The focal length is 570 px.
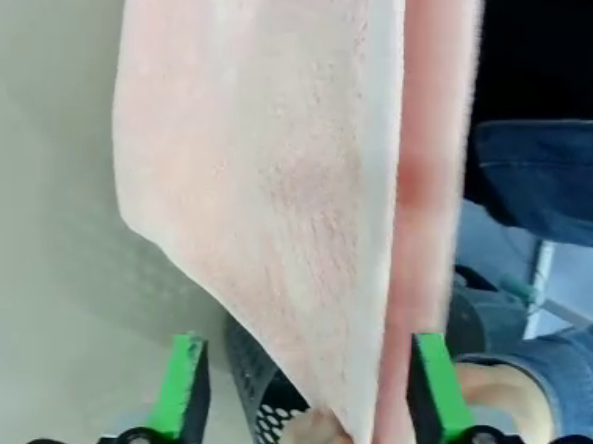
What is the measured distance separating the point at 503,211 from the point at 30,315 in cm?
56.1

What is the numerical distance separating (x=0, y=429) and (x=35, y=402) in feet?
0.190

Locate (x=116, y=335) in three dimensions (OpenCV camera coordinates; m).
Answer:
(-0.193, 0.122, 0.578)

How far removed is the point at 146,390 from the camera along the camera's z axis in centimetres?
60.7

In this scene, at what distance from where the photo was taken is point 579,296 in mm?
2040

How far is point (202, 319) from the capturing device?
2.003ft

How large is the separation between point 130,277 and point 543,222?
0.458 m

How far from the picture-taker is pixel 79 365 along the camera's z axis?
0.570 meters

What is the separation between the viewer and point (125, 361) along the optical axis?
58.9cm

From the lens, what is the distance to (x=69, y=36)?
485 mm

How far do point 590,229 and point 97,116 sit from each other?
0.512m

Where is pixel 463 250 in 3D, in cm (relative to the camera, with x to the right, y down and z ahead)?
(56.9, 9.9, 186.3)

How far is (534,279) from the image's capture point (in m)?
2.013

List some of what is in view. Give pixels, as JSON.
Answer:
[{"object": "towel", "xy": [273, 114]}]

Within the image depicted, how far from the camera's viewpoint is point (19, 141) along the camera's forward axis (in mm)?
493
